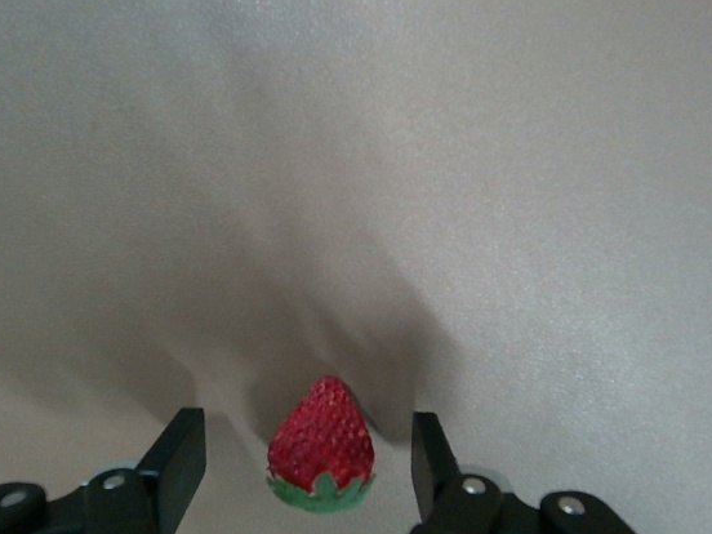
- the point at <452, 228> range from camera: 0.15 metres.
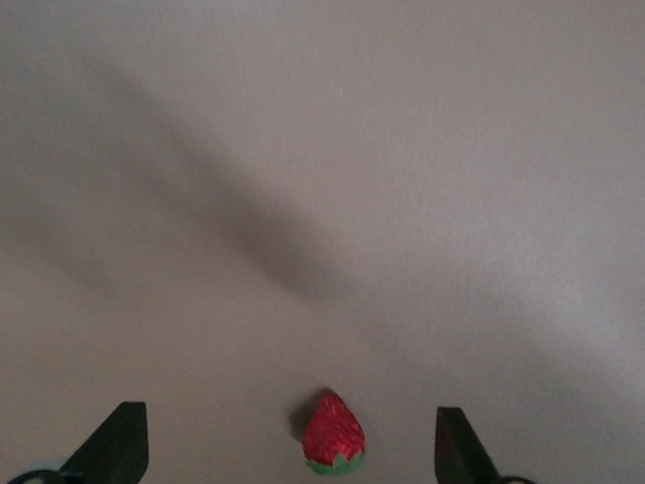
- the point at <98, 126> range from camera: 0.22 metres.
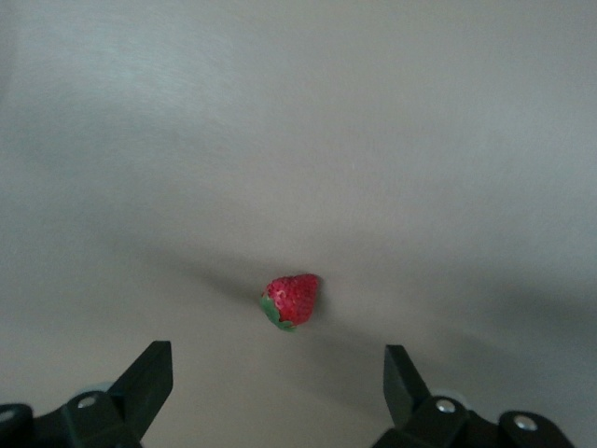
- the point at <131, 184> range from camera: 0.22 metres.
